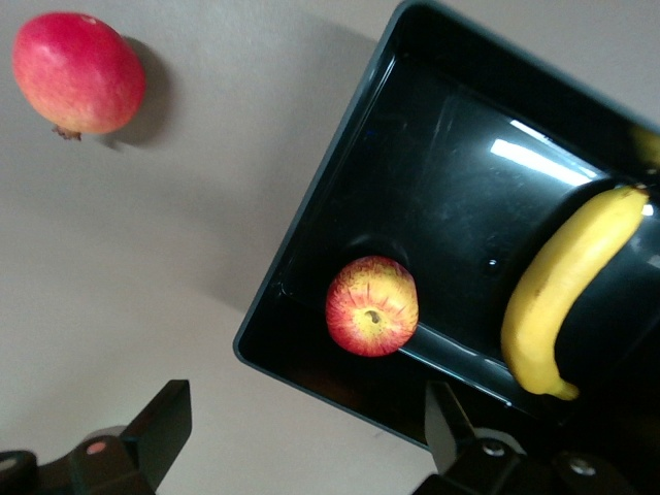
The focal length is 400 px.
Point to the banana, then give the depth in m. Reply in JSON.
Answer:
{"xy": [562, 309], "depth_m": 0.304}

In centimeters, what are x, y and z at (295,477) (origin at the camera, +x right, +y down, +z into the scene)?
(-4.1, 24.6, 43.3)

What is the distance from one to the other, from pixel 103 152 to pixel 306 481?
15.20 inches

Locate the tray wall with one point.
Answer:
[309, 218]

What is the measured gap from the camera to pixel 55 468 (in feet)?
0.338

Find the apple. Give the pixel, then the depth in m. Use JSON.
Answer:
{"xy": [371, 307], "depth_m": 0.287}

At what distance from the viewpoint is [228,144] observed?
327 millimetres

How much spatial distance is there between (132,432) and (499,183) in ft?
0.979

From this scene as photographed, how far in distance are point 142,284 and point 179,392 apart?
0.267 meters

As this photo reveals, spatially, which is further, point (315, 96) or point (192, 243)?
point (192, 243)

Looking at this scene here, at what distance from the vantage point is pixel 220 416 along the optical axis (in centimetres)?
41.5

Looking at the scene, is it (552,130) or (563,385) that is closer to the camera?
(552,130)

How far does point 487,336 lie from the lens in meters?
0.361

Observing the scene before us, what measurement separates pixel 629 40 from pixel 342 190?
0.753ft

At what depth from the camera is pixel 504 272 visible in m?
0.340

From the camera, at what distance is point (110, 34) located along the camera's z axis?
0.882ft

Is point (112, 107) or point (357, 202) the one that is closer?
point (112, 107)

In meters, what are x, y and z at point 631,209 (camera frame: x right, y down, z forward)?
(0.215, -0.030, 0.285)

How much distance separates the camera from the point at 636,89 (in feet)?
0.952

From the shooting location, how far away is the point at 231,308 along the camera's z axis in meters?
0.375
